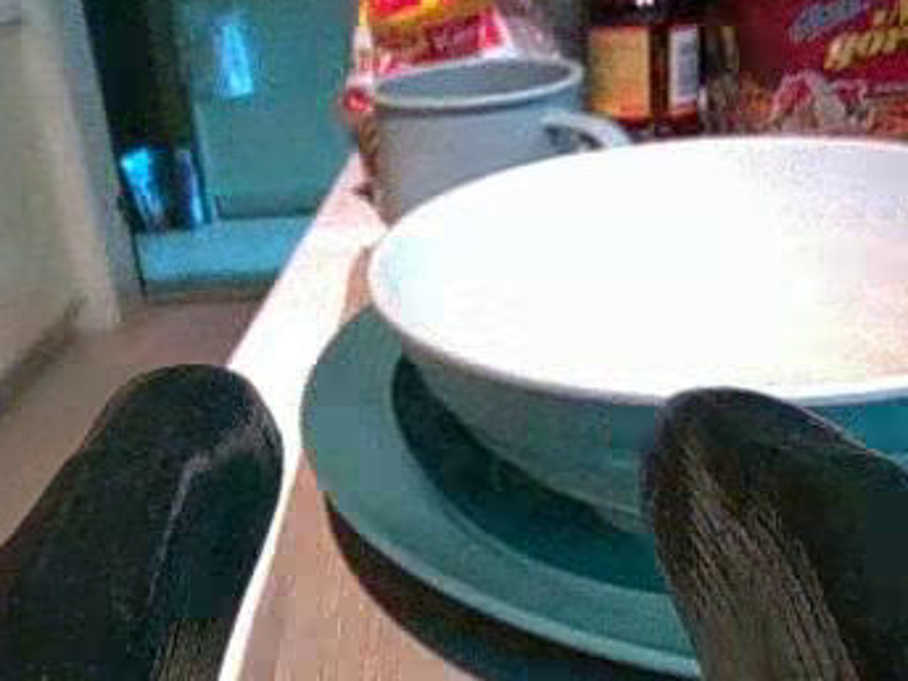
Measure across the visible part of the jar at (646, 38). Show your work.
Actual size ≈ 5.4 cm
Endpoints: (587, 38), (700, 38)
Size in pixels = 700 - 587 = 113 px
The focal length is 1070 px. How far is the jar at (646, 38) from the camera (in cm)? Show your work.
Depth = focal length * actual size / size in pixels = 1070 * 5.4 / 113 = 51.1 cm
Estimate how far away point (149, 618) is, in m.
0.07
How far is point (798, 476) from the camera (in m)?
0.08
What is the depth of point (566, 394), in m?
0.18
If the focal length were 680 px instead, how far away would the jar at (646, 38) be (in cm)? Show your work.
Depth = focal length * actual size / size in pixels = 680 * 5.4 / 113 = 32.5 cm
